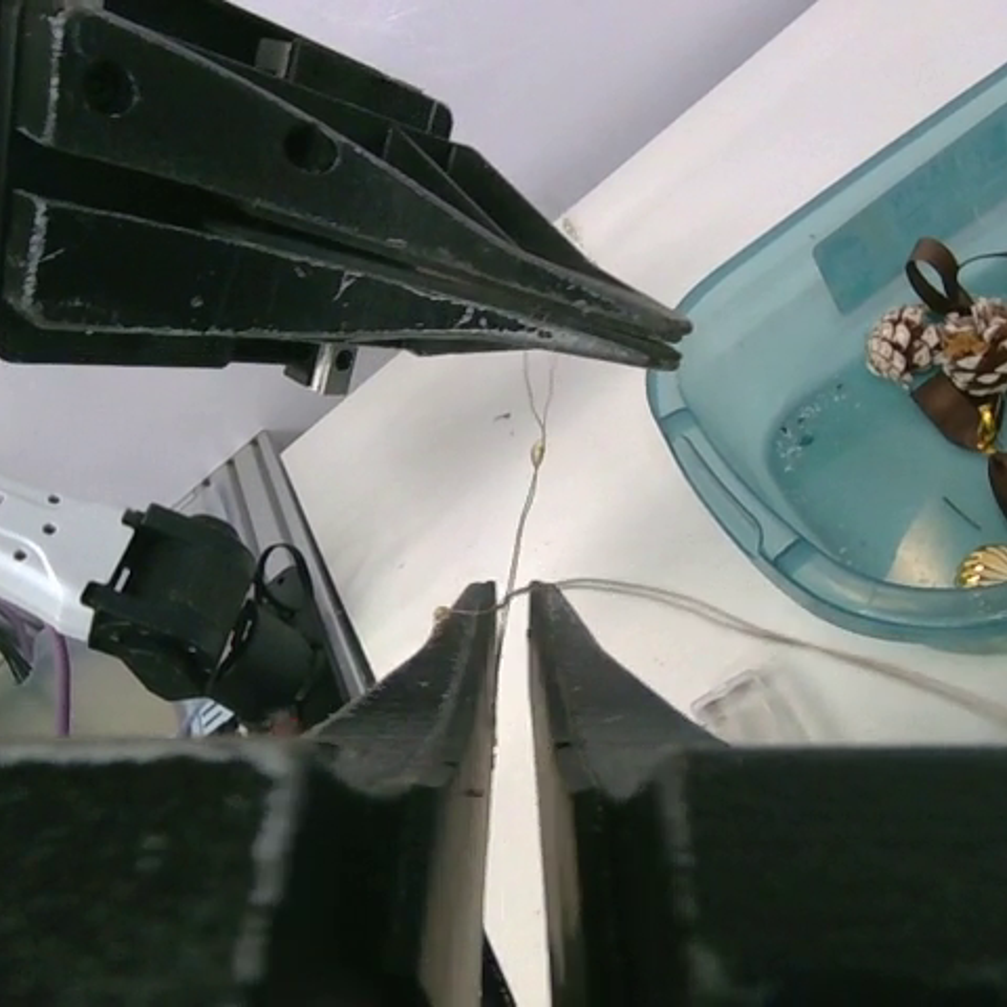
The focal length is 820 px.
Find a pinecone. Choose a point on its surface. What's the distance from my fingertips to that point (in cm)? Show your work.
Where the fingertips would meet: at (510, 601), depth ≈ 14.9 cm
Pinecone: at (901, 345), depth ≈ 40.7 cm
Forward = object depth − fingertip depth = 40.7 − 14.9 = 25.8 cm
Right of the fingertips ≈ 19.3 cm
Down from the fingertips ≈ -9.8 cm
Distance = √(forward² + right² + down²) = √(25.8² + 19.3² + (-9.8)²) = 33.7 cm
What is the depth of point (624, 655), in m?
0.106
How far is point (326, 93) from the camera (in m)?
0.177
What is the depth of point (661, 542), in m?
0.456
